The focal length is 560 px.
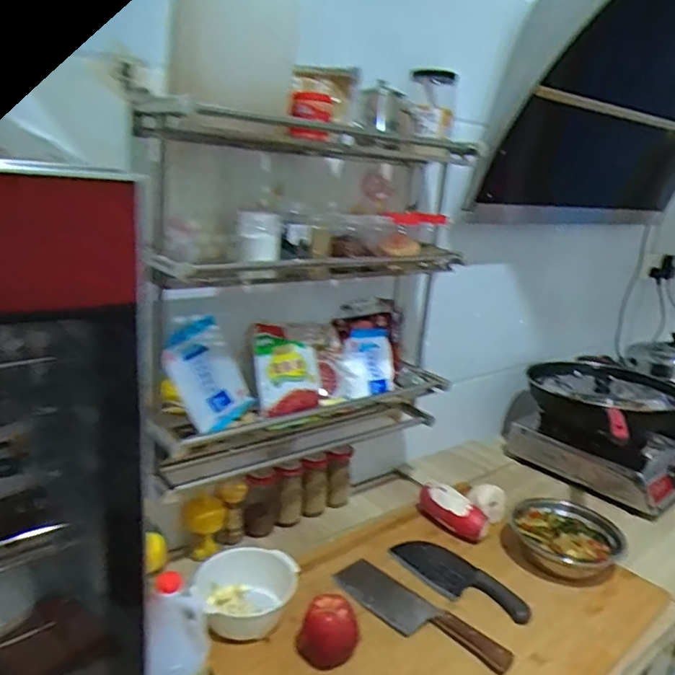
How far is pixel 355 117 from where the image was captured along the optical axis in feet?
2.919

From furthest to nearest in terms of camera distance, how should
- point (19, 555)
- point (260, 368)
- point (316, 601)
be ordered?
point (260, 368), point (316, 601), point (19, 555)

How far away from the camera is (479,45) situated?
1121mm

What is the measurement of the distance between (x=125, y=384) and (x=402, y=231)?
0.542 meters

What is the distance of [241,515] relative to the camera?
100.1 cm

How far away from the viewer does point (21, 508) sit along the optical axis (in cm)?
61.0

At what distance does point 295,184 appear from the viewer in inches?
37.77

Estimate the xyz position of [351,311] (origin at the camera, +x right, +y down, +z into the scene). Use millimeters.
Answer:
(27, -48, 1066)

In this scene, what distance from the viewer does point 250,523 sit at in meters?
1.019

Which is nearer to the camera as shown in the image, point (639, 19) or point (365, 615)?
point (365, 615)

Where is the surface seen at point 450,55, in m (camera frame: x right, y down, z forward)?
(0.218, -0.545, 1.090)

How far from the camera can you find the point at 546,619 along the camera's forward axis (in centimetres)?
85.0

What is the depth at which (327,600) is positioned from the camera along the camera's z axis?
76.9cm

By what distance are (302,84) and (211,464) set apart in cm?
59.2

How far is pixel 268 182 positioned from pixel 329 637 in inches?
26.46

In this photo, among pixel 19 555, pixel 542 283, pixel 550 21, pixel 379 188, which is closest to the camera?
pixel 19 555

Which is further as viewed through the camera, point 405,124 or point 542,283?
point 542,283

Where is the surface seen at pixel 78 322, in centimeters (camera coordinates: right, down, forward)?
(-20.9, -1.2, 45.5)

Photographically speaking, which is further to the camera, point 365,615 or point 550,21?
point 550,21

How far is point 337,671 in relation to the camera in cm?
74.3

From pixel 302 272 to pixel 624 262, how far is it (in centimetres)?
121.6

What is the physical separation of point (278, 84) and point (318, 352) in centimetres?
42.7

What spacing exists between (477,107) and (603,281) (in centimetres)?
79.2
